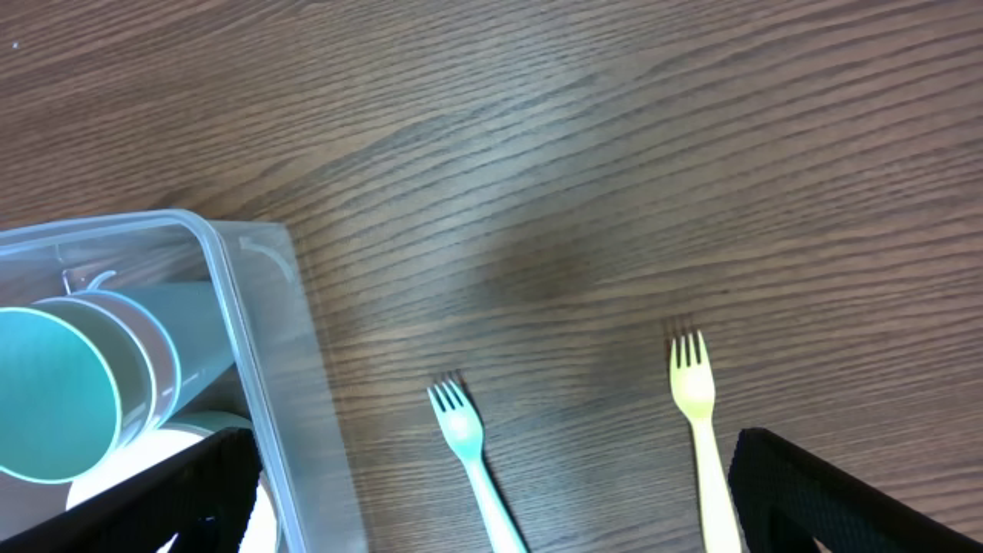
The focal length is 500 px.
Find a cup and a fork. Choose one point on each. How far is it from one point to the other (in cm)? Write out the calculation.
Cup: pixel (59, 392), depth ≈ 21.2 cm
Fork: pixel (463, 429), depth ≈ 31.4 cm
Difference in the image plane ≈ 17.5 cm
Depth difference = 31.4 - 21.2 = 10.2 cm
Distance = √(difference in the image plane² + depth difference²) = √(17.5² + 10.2²) = 20.3 cm
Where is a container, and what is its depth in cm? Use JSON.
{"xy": [139, 261], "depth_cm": 31.7}
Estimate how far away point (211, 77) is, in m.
0.298
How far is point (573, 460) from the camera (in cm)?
32.0
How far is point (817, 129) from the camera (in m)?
0.278
